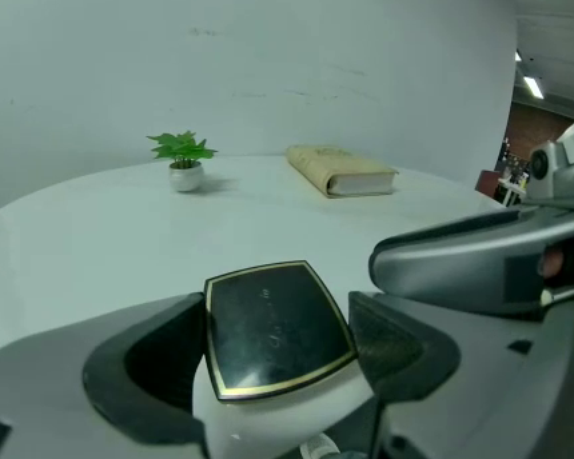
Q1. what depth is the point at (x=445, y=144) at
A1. About 76.7 cm.

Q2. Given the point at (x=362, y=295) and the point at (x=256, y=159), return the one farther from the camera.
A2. The point at (x=256, y=159).

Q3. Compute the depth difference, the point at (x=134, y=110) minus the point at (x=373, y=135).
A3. About -25.6 cm.

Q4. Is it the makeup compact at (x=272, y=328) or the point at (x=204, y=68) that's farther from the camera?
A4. The point at (x=204, y=68).

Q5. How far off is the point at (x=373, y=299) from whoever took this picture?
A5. About 9.0 cm.

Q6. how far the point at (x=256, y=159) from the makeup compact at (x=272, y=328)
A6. About 48.4 cm.

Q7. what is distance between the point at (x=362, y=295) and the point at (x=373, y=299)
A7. About 1.0 cm.

